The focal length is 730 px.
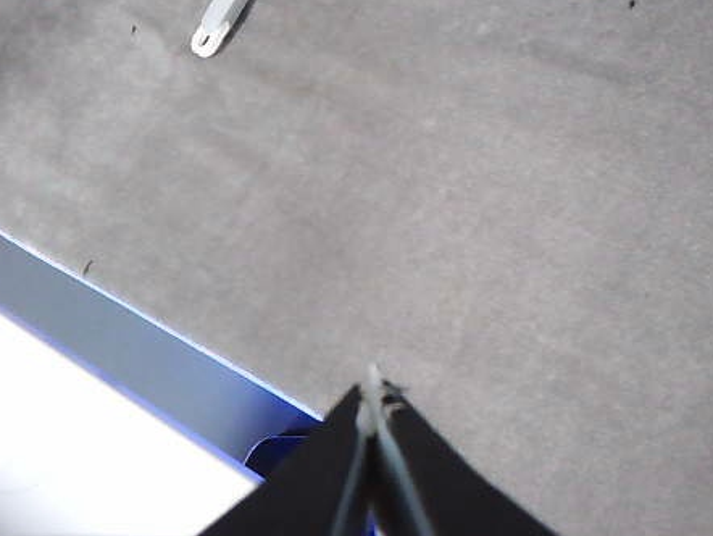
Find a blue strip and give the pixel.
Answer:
(73, 315)

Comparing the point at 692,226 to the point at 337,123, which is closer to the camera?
the point at 692,226

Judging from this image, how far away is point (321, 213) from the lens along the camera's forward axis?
1.287 ft

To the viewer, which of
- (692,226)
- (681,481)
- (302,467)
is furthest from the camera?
(692,226)

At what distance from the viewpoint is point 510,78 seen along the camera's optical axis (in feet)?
1.237

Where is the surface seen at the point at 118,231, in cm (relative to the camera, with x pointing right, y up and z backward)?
(-14.0, 2.1, -43.3)

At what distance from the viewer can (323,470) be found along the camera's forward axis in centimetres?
9.7

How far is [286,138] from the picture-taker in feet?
1.357

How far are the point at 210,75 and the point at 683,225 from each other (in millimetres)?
281

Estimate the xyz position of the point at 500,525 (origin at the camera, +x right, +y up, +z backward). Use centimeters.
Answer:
(1.7, -3.0, -8.4)

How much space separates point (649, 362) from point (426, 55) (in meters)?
0.199

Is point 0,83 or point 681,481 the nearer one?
point 681,481

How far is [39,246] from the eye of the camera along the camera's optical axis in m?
0.449

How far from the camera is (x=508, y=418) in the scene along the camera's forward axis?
0.331m

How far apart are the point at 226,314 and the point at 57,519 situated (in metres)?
0.141

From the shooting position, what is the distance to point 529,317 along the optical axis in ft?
1.117

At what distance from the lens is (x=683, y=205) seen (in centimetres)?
33.1

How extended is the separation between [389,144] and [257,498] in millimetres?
317
